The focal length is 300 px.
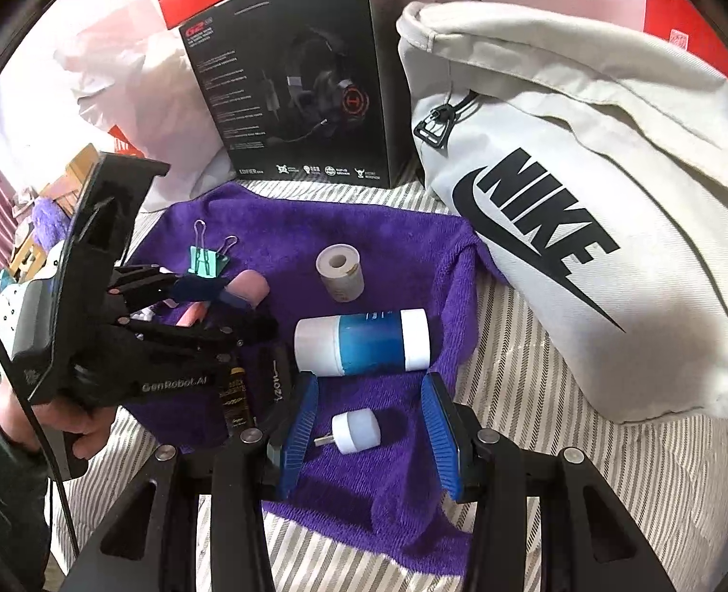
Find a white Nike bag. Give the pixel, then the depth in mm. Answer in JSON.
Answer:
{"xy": [579, 194], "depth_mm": 111}

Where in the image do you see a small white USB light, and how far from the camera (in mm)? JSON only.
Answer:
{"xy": [357, 432], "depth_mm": 140}

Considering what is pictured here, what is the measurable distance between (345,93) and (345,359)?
216 mm

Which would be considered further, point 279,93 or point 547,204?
point 279,93

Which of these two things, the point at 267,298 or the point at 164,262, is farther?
the point at 164,262

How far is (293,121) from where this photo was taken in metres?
0.250

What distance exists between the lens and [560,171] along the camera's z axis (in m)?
0.119

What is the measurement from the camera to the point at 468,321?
0.520 feet

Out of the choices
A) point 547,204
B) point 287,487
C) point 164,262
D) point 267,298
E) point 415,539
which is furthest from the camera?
point 164,262

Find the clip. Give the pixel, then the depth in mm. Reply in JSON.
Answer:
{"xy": [206, 261], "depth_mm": 239}

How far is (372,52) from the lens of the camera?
0.172 metres

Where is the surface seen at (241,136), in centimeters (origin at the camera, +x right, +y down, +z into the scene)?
(-14.2, -18.4, 28.4)

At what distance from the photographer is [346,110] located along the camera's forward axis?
226mm

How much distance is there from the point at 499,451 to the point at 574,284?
106 mm

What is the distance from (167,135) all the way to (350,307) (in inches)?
11.66

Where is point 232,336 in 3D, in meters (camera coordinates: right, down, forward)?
(-0.076, 0.023, 0.158)

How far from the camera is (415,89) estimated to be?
202 millimetres

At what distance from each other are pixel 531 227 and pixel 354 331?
0.116m

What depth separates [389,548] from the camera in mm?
93

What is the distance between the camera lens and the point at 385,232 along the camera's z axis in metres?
0.219

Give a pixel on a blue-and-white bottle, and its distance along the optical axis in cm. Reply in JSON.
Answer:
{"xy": [364, 343], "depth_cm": 15.6}
